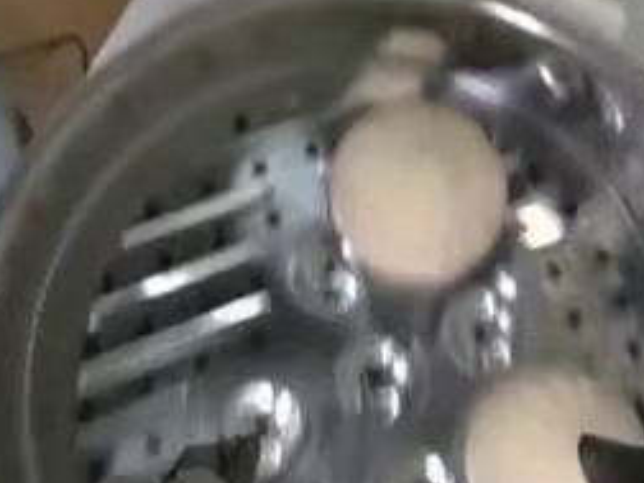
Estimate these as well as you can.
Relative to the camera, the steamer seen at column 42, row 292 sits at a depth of 0.339 m.
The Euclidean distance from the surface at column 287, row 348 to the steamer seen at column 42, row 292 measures 0.099 m.
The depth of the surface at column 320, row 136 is 0.375 m.
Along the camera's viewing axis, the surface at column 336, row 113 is 0.377 m out.
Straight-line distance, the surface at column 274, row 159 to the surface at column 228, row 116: 0.027 m.
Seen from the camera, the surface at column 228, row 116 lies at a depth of 0.371 m.
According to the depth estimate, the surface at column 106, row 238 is 0.356 m from the camera.
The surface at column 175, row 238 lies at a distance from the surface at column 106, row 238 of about 0.028 m.
